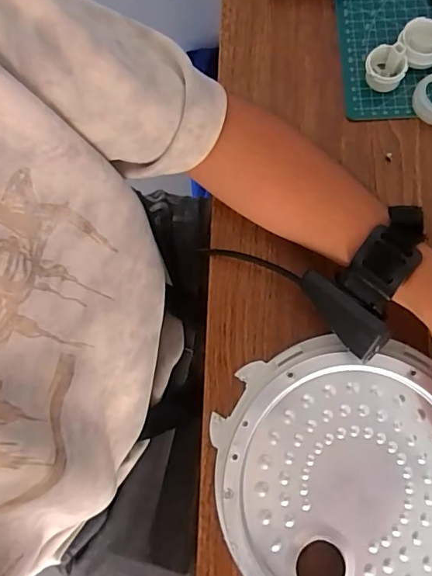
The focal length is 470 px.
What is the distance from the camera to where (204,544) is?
36.6cm

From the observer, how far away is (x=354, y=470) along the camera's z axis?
34.0 cm

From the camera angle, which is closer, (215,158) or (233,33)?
(215,158)

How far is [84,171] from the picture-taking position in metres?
0.292

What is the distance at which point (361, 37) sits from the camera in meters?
0.394

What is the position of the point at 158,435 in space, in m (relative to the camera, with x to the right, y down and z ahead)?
(-0.053, 0.142, 0.499)

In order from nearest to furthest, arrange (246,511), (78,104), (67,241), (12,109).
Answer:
(12,109)
(78,104)
(67,241)
(246,511)

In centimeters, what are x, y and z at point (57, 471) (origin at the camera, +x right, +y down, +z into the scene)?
(-9.7, 11.3, 32.9)

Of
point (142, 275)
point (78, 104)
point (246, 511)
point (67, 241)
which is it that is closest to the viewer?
point (78, 104)

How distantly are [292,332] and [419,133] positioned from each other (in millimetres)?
203

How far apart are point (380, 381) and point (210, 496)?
15.0 cm

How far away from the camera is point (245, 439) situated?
0.345 metres

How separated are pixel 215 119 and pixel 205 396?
206 millimetres

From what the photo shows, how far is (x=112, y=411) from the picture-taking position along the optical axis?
0.412 meters

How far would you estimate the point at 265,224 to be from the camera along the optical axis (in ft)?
1.148

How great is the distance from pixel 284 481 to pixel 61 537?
25.3 centimetres

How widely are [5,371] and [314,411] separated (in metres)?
0.203

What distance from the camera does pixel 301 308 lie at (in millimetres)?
372

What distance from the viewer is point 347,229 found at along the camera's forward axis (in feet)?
0.983

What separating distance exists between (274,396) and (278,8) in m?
0.348

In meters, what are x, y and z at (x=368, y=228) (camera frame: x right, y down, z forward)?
(0.099, -0.039, 0.293)

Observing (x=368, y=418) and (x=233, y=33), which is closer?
(x=368, y=418)

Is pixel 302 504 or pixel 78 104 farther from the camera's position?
pixel 302 504
